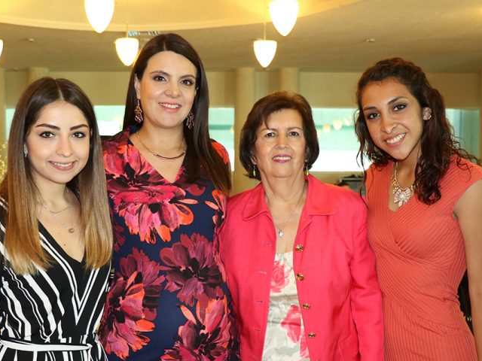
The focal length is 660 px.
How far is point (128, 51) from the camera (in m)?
7.129
